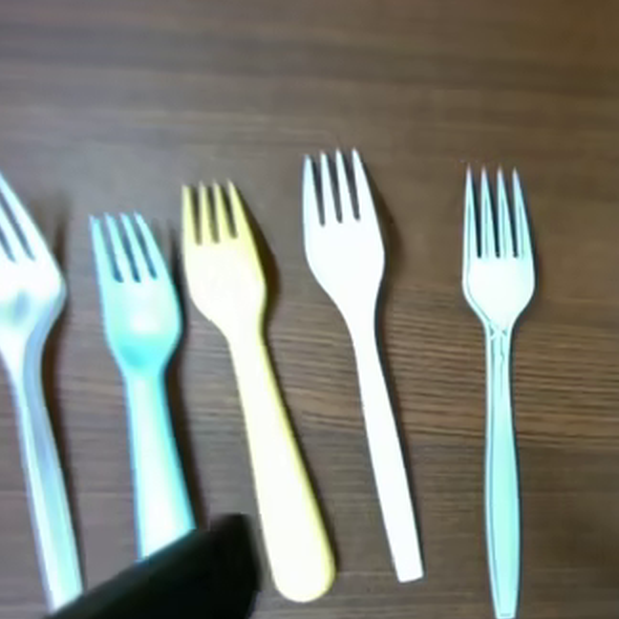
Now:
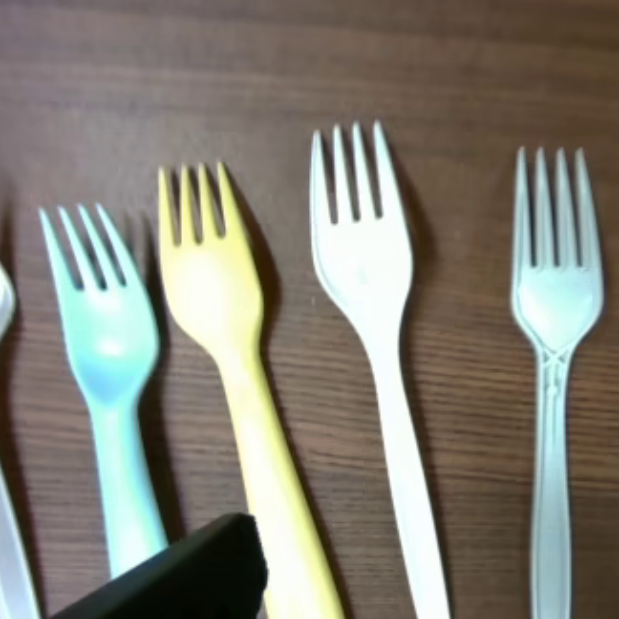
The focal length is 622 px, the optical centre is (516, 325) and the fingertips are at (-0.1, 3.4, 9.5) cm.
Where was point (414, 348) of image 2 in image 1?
[386, 326]
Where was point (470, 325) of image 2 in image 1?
[431, 308]
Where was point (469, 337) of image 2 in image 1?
[429, 317]
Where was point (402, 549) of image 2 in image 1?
[378, 494]
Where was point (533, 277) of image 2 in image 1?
[479, 268]
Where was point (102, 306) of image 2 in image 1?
[136, 295]
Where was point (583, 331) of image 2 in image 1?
[521, 310]
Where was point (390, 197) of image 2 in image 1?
[366, 206]
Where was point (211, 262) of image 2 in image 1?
[225, 259]
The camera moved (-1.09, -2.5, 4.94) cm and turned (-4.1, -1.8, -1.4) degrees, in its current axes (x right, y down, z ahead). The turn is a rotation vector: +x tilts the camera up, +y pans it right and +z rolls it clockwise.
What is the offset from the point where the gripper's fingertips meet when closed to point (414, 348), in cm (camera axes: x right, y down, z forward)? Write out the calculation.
Match in image 1: (386, 326)
Lens distortion: small
Corrected for the turn = (386, 326) rotated by (4.1, 1.8, 1.4) degrees = (407, 279)
Shift in y = 279 − 348 = -69 px
Pixels from centre = 279 − 325 = -46 px
Depth = (focal length × move down − pixels from centre × move ahead) ÷ shift = (622 × (-2.5) − (-46) × 4.94) ÷ (-69) = (-1555 − (-227.24)) ÷ (-69) = -1327.76 ÷ (-69) = 19.2 cm
Right of the camera = (x − centre x) × depth ÷ focal length = (414 − 516) × 19.2 ÷ 622 = -3.1 cm
Down from the camera = (y − centre y) × depth ÷ focal length = (348 − 325) × 19.2 ÷ 622 = 0.7 cm
Offset = (right, down, depth) − fingertips = (-3.1, 0.7, 19.2) − (-0.1, 3.4, 9.5) = (-3.0, -2.7, 9.7) cm
Would the fingertips close on that exact spot? no
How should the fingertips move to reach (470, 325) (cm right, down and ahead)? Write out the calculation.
Match in image 1: (431, 308)
Lens distortion: small
Corrected for the turn = (431, 308) rotated by (4.1, 1.8, 1.4) degrees = (451, 262)
Shift in y = 262 − 325 = -63 px
Pixels from centre = 262 − 325 = -63 px
Depth = (focal length × move down − pixels from centre × move ahead) ÷ shift = (622 × (-2.5) − (-63) × 4.94) ÷ (-63) = (-1555 − (-311.22)) ÷ (-63) = -1243.78 ÷ (-63) = 19.7 cm
Right of the camera = (x − centre x) × depth ÷ focal length = (470 − 516) × 19.7 ÷ 622 = -1.5 cm
Down from the camera = (y − centre y) × depth ÷ focal length = (325 − 325) × 19.7 ÷ 622 = 0.0 cm
Offset = (right, down, depth) − fingertips = (-1.5, 0.0, 19.7) − (-0.1, 3.4, 9.5) = (-1.4, -3.4, 10.2) cm
Would the fingertips close on that exact spot? no
